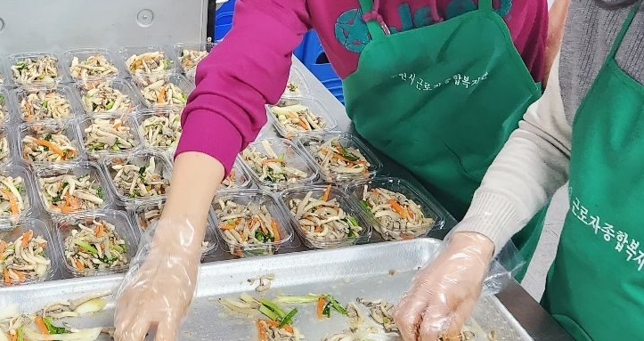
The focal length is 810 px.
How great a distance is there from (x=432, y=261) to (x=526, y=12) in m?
0.76

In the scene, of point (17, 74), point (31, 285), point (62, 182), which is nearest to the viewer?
point (31, 285)

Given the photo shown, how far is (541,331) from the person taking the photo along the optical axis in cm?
160

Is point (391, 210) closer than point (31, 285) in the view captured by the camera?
No

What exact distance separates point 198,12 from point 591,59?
4.64 ft

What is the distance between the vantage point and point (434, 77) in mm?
1976

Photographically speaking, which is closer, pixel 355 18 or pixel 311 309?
pixel 311 309

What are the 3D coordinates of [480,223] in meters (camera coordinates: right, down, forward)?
(0.30, 0.10, 1.60)

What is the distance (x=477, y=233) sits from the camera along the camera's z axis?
5.20ft

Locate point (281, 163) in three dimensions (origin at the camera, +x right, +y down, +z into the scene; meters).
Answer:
(-0.10, -0.02, 2.03)

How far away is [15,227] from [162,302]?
20.1 inches

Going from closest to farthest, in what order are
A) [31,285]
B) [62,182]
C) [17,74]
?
[31,285], [62,182], [17,74]

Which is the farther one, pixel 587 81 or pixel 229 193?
pixel 229 193

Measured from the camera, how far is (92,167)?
195 centimetres

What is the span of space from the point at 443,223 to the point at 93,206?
2.60 feet

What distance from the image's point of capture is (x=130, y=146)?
2.05 meters

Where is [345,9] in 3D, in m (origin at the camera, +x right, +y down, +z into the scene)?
(0.05, -0.38, 1.88)

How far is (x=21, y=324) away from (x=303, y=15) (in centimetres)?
93

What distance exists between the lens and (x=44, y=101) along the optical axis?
218cm

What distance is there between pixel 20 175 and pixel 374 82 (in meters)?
0.89

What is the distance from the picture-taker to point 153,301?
137 centimetres

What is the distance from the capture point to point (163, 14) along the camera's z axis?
2.55 meters

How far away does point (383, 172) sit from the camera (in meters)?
2.06
